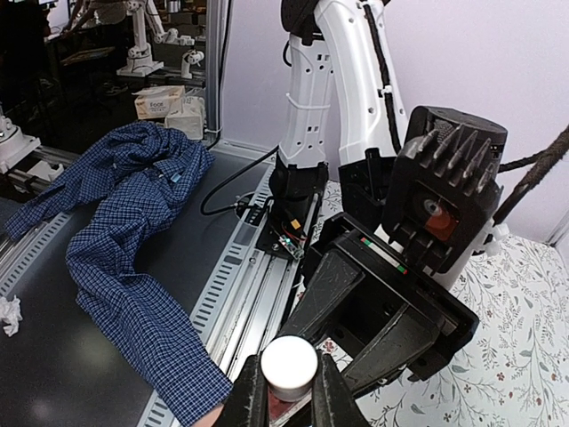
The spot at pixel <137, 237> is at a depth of 40 cm.
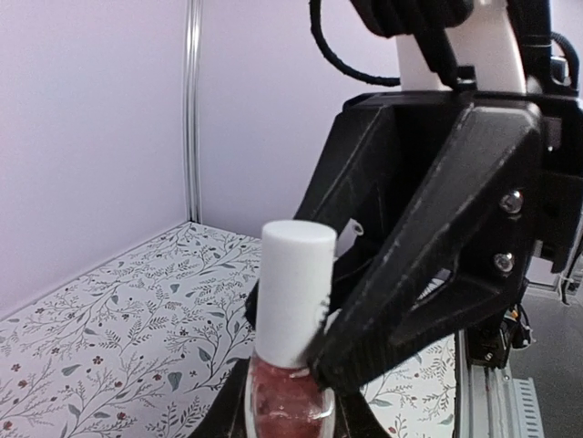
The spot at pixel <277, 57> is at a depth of 67 cm.
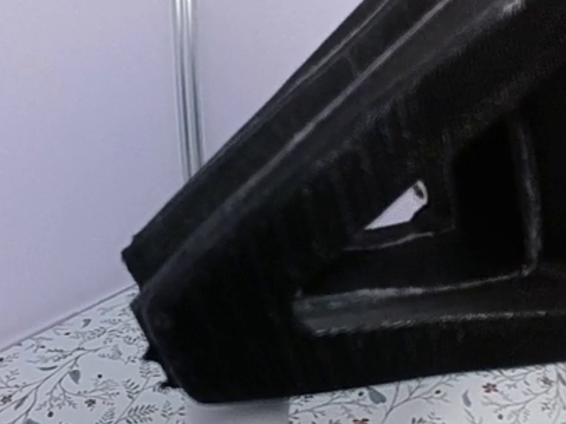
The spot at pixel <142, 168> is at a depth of 77 cm.
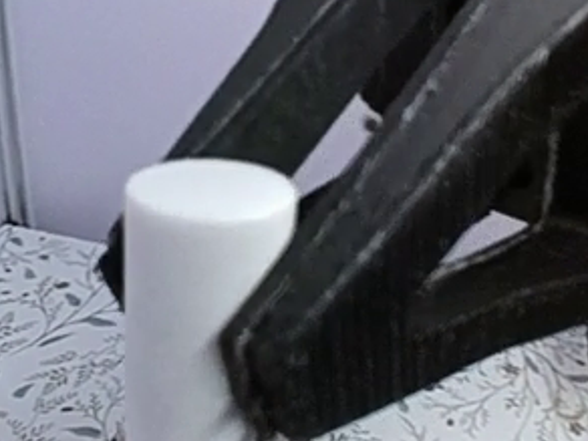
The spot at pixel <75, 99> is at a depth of 80 cm.
